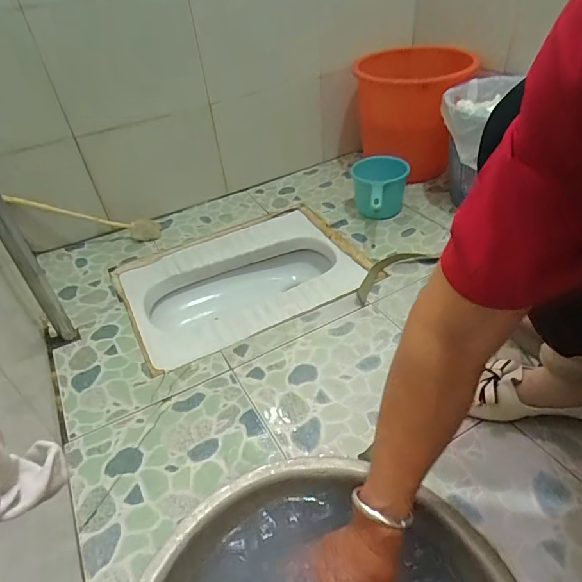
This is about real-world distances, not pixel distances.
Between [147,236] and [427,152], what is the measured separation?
0.77 meters

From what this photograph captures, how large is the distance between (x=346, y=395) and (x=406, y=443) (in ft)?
1.02

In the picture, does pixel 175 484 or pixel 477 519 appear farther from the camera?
pixel 175 484

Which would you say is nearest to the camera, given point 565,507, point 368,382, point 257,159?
point 565,507

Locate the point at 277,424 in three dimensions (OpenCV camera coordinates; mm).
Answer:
(-21, 204, 660)

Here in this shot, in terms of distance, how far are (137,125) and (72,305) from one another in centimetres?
48.6

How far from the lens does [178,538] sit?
0.42 m

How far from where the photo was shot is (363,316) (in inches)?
32.39

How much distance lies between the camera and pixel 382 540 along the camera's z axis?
386 millimetres

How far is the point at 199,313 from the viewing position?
0.99 meters

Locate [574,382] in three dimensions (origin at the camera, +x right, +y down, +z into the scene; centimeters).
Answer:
(36.4, 11.7, 55.4)

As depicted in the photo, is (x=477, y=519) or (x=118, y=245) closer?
(x=477, y=519)

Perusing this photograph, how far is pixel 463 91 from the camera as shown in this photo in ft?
3.28

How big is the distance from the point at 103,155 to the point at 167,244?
38.9 centimetres

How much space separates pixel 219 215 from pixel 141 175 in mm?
409

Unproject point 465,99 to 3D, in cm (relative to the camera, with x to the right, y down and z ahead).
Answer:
(40.8, -44.7, 100.7)

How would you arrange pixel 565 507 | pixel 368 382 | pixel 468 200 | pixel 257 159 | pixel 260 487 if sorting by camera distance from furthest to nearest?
pixel 257 159, pixel 368 382, pixel 565 507, pixel 260 487, pixel 468 200

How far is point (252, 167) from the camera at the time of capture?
1.45 m

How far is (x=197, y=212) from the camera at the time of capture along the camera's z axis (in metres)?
1.19

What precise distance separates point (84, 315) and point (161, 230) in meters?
0.33

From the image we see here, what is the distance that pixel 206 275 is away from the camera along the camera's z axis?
3.447ft

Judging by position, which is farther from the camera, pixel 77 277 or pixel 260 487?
pixel 77 277

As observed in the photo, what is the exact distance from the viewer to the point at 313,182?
125.7cm
